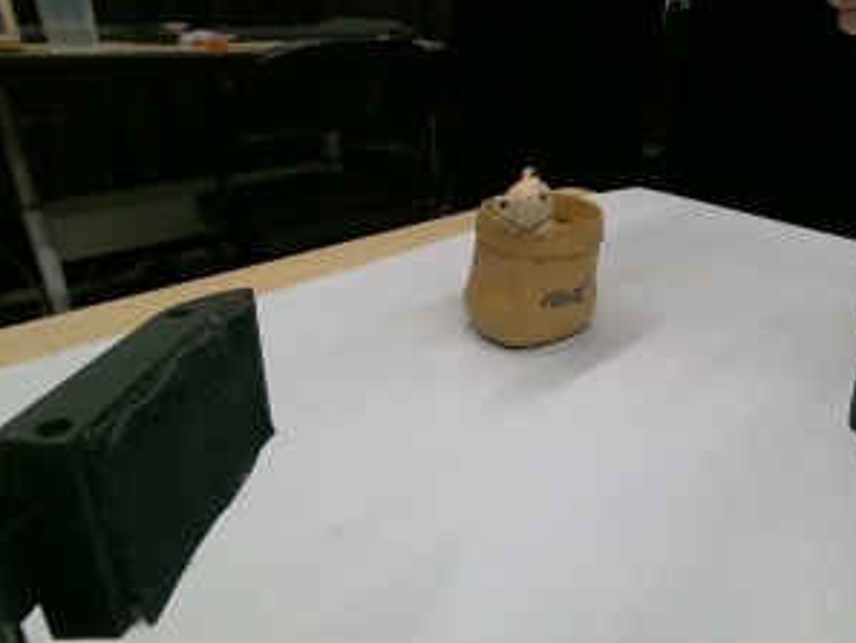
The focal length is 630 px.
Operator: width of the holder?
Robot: Around 7.3 centimetres, I'd say.
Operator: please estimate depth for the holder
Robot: Depth: 36.2 centimetres.
